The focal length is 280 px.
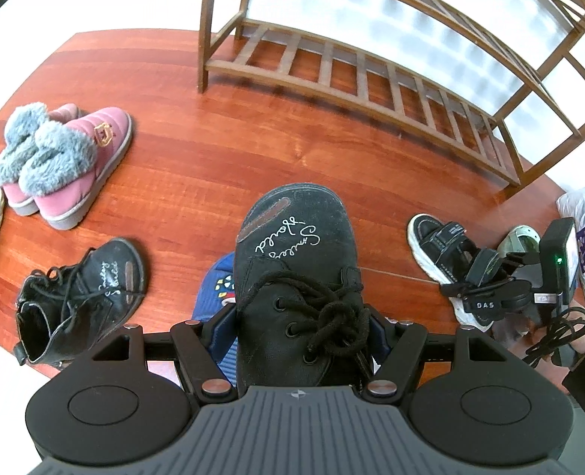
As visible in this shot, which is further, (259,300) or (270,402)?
(259,300)

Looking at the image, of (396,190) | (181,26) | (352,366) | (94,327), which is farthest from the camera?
(181,26)

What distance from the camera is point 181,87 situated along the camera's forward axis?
401 mm

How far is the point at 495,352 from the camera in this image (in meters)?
0.067

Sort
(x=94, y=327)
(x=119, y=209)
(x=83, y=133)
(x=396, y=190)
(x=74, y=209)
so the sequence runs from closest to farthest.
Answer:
(x=94, y=327) < (x=83, y=133) < (x=74, y=209) < (x=119, y=209) < (x=396, y=190)

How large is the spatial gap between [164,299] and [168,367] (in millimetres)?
74

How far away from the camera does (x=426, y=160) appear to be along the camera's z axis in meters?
0.469

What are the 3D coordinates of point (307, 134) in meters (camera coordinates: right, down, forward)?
(0.023, -0.160, 0.417)

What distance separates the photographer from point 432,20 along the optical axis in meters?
0.391

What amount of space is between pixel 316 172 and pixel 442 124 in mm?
387

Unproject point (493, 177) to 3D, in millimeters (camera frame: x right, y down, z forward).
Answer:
(469, -141, 525)

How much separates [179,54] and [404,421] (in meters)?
0.617

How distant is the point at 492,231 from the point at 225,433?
1.879ft

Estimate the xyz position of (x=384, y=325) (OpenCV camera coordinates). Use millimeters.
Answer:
(37, 36, 106)

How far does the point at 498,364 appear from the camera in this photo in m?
0.058

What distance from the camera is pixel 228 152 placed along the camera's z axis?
0.368 metres

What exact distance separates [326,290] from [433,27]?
0.608 meters

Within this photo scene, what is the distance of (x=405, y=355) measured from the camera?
74 millimetres

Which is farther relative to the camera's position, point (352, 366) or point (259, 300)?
point (259, 300)

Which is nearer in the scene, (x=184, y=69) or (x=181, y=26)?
(x=184, y=69)

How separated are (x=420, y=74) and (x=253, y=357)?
0.664 meters

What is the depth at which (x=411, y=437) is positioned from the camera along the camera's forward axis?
0.136 ft

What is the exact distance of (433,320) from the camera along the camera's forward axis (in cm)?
34.1
